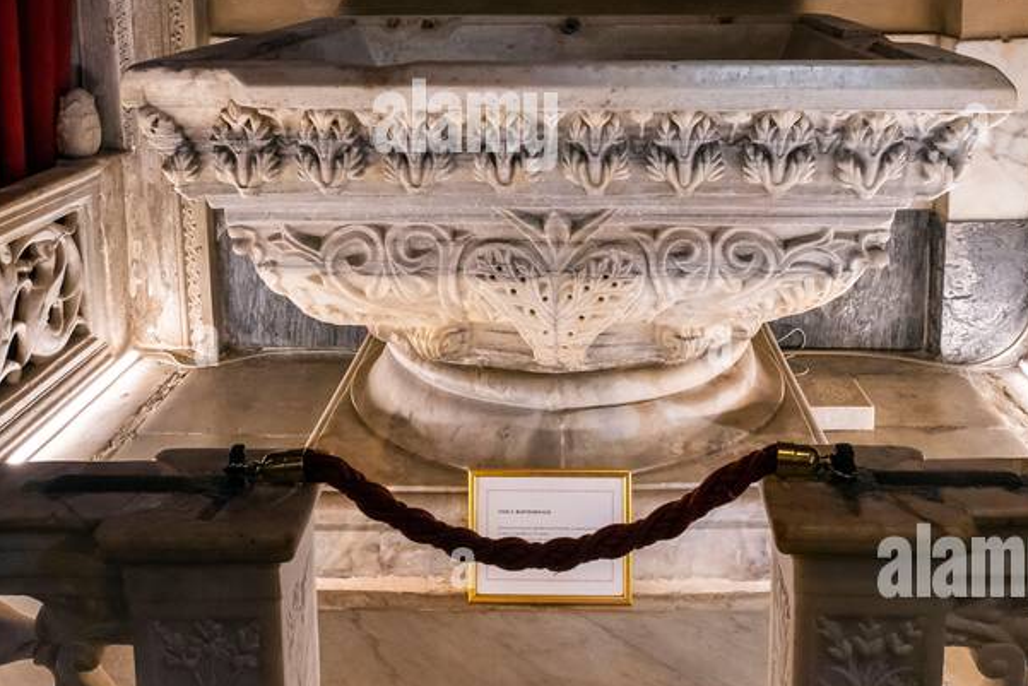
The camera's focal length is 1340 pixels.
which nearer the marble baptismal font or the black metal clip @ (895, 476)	The black metal clip.
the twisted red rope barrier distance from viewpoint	146 cm.
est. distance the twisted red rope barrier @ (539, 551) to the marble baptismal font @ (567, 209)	94 cm.
